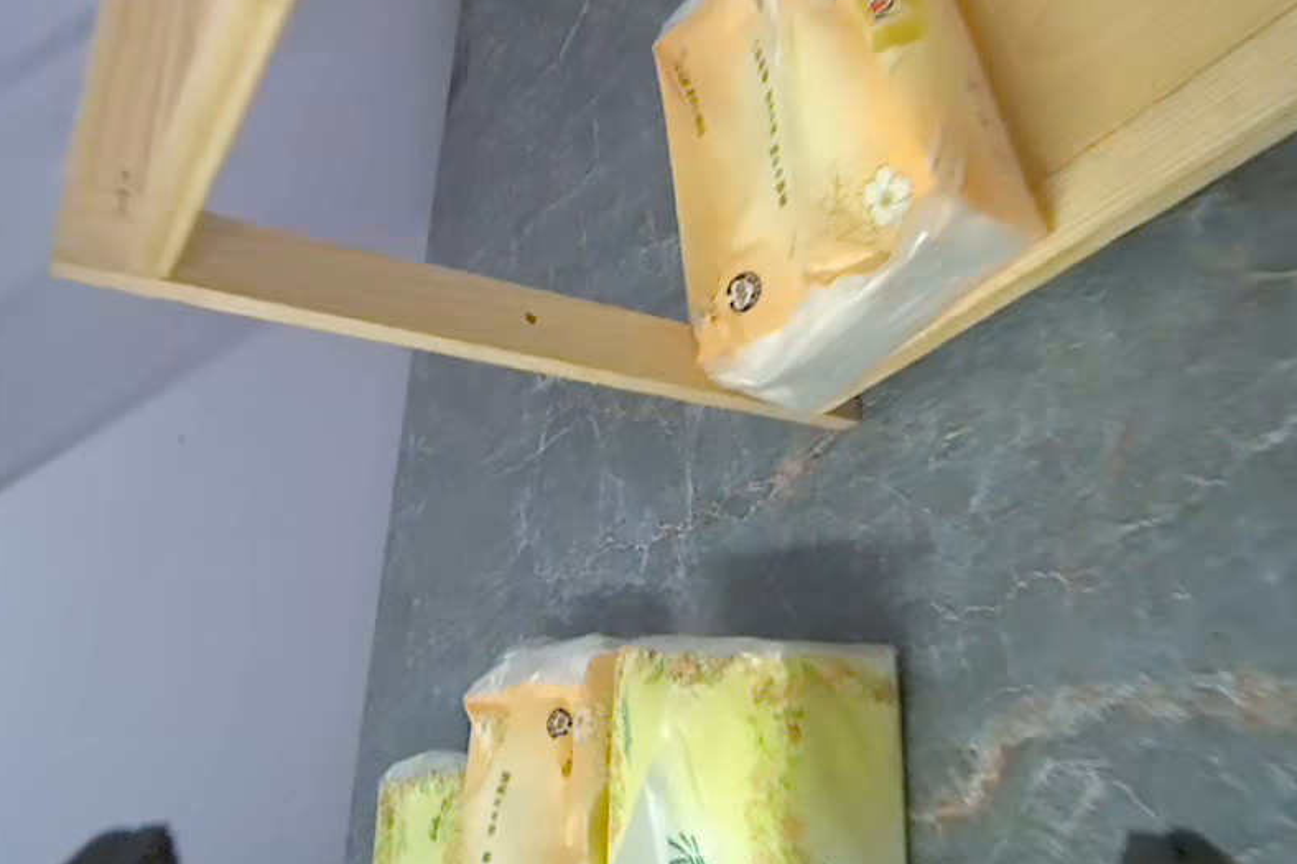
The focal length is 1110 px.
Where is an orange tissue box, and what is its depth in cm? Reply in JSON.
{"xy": [841, 135], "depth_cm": 27.6}
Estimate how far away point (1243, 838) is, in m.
0.222
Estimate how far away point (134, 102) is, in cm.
23.3
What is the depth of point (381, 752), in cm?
62.0
